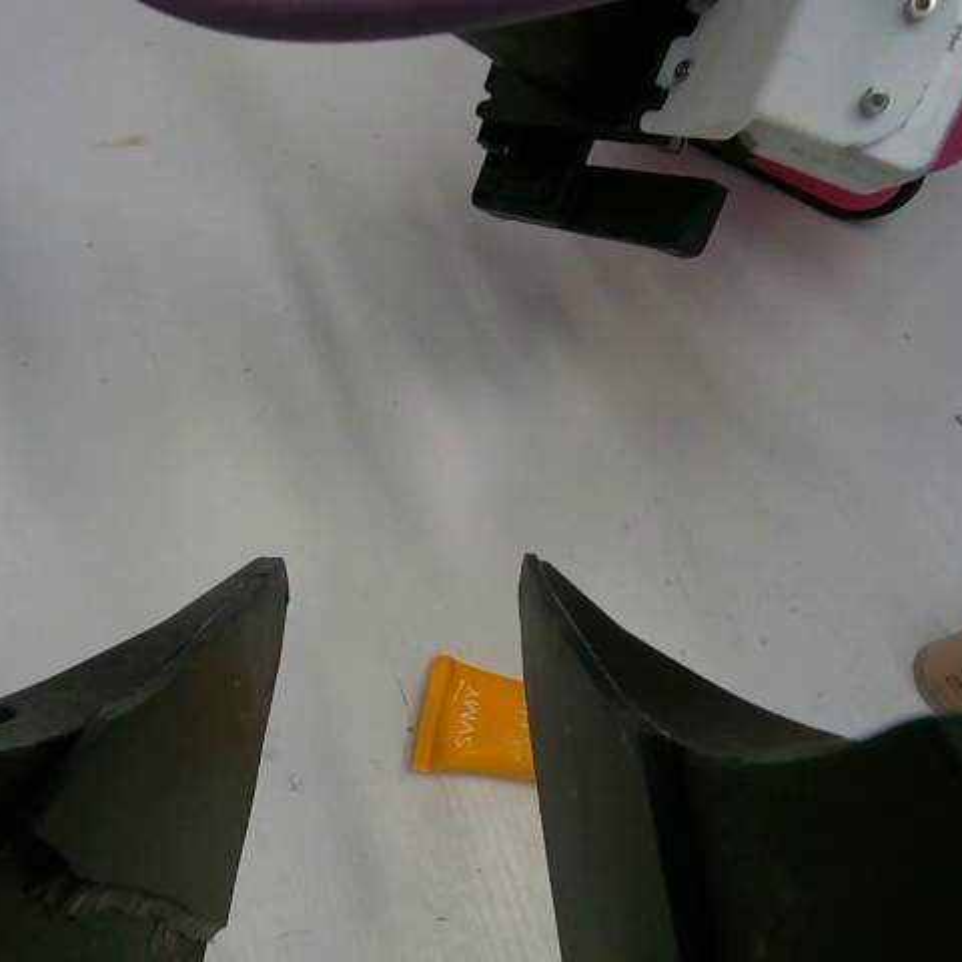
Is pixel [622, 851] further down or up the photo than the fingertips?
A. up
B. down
B. down
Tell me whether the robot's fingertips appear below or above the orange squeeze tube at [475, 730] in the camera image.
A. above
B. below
A. above
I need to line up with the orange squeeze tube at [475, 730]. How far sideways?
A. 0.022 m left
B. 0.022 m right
B. 0.022 m right
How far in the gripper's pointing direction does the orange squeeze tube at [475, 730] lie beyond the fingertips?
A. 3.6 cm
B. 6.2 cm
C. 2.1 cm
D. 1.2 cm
A. 3.6 cm
